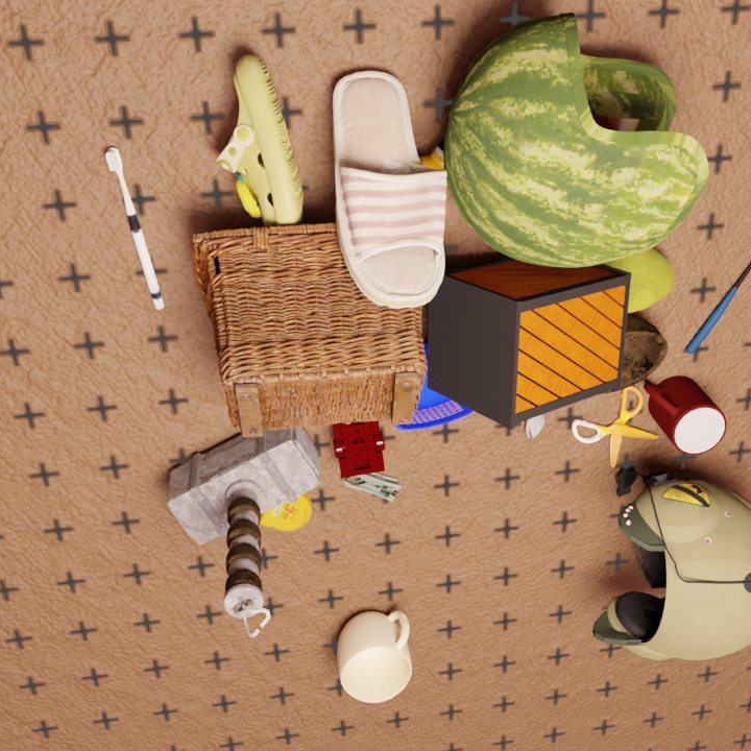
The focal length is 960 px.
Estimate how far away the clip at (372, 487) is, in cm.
124.2
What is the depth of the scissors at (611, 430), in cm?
127.3
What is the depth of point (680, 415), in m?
1.20
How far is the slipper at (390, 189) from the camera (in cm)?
97.1
